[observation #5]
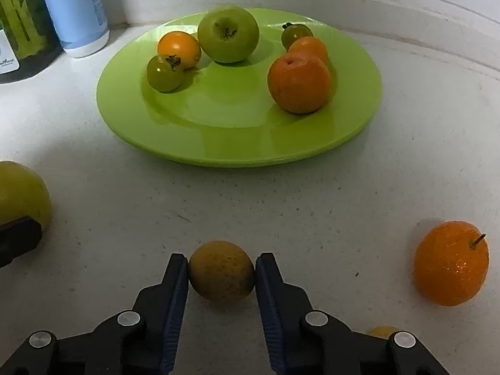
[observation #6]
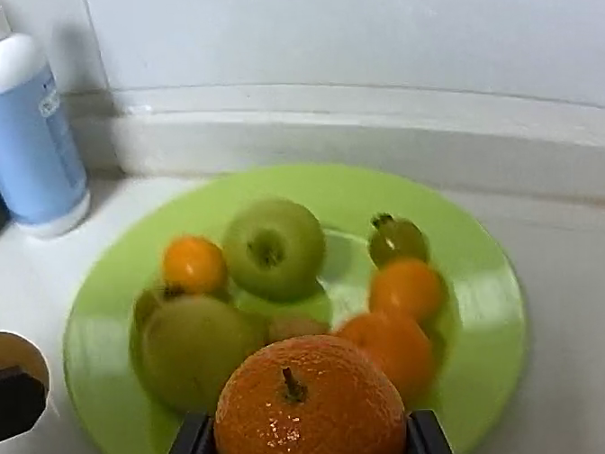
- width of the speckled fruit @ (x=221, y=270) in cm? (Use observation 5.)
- 2.8 cm.
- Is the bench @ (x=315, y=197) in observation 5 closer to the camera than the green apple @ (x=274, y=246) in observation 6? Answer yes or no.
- Yes.
